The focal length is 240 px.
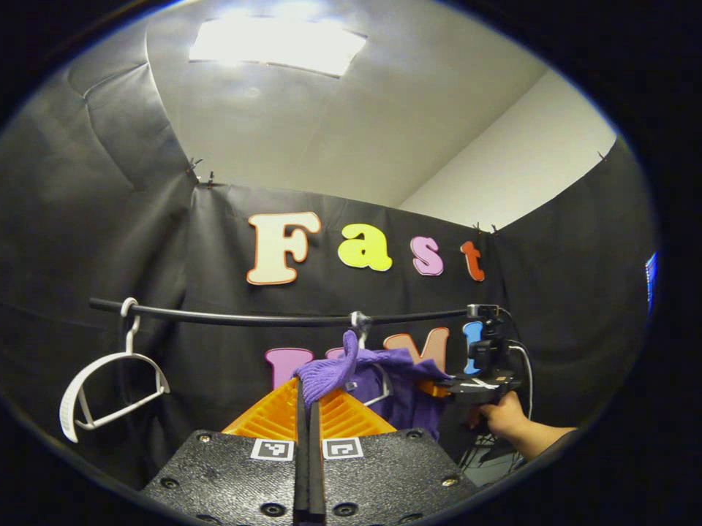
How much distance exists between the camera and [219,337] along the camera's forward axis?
55.2 cm

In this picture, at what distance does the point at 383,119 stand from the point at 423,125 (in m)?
0.337

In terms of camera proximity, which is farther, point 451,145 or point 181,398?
point 451,145

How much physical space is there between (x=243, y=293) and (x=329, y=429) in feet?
2.180

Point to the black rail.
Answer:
(278, 319)

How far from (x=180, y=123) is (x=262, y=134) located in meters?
0.667

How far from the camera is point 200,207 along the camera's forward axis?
0.738 meters

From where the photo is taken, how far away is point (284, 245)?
780 mm

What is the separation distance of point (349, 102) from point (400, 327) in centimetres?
159.8

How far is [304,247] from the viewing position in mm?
803

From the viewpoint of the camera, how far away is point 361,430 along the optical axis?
77mm

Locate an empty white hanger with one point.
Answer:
(105, 388)

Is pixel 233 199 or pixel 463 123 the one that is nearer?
pixel 233 199

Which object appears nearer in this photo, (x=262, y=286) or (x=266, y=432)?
(x=266, y=432)

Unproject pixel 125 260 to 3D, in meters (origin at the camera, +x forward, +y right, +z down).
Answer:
(0.324, -0.473, -0.010)

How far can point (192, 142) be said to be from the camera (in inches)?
50.81

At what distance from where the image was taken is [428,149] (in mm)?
1736

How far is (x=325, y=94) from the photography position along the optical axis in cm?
117.8

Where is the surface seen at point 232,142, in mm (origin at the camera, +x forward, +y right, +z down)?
(1399, -856, -1078)
